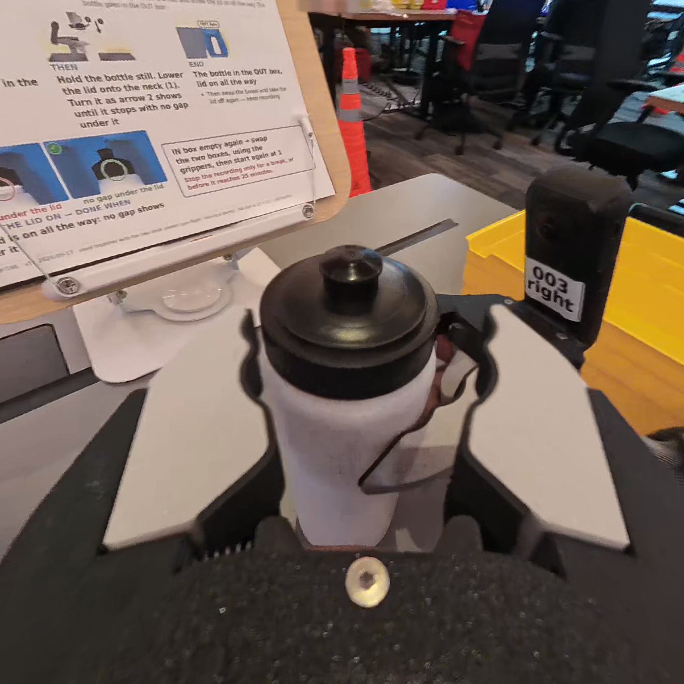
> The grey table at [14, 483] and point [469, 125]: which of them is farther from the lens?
point [469, 125]
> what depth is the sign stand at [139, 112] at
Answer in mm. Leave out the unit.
273
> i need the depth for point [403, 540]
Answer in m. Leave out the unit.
0.264
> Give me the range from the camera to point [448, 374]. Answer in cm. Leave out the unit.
21.3
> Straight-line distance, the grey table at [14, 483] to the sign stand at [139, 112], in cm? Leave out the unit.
29.4
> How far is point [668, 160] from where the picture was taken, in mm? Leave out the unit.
1483
